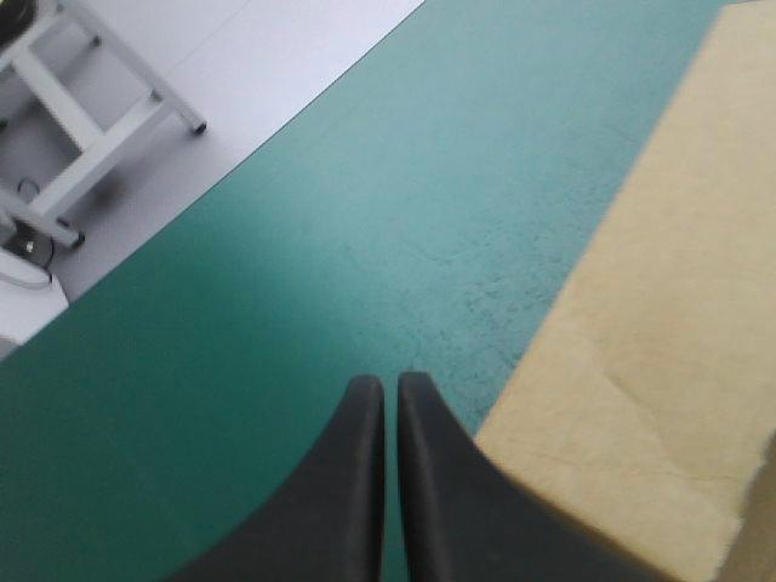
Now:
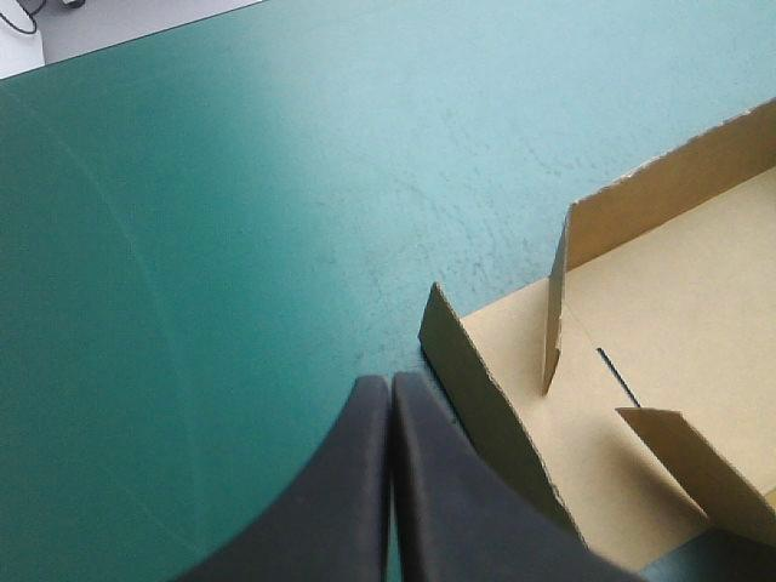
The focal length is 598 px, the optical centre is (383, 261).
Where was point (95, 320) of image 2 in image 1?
[112, 547]
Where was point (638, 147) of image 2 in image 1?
[505, 213]
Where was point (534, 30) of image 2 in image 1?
[393, 150]
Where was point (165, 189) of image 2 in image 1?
[140, 407]
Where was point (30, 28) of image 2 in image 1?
[45, 280]
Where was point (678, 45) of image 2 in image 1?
[510, 114]
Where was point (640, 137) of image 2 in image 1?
[504, 204]
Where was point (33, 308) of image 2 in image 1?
[63, 555]
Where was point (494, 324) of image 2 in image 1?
hidden
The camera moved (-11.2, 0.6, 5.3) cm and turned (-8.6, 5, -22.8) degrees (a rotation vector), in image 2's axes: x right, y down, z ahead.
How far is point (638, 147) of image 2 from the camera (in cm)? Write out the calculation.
In image 1: (505, 213)
Lens distortion: small
Corrected for the turn = (505, 213) rotated by (8.6, -5, 22.8) degrees = (481, 166)
Disparity in x = 481 − 638 = -157 px
Pixels from centre = 481 − 383 = 98 px
Depth = (focal length × move right − pixels from centre × move ahead) ÷ disparity = (598 × (-11.2) − 98 × 5.3) ÷ (-157) = (-6697.6 − 519.4) ÷ (-157) = -7217 ÷ (-157) = 46.0 cm
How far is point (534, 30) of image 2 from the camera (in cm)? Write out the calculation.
In image 1: (393, 150)
Lens distortion: small
Corrected for the turn = (393, 150) rotated by (8.6, -5, 22.8) degrees = (403, 59)
Disparity in x = 403 − 534 = -131 px
Pixels from centre = 403 − 383 = 20 px
Depth = (focal length × move right − pixels from centre × move ahead) ÷ disparity = (598 × (-11.2) − 20 × 5.3) ÷ (-131) = (-6697.6 − 106) ÷ (-131) = -6803.6 ÷ (-131) = 51.9 cm
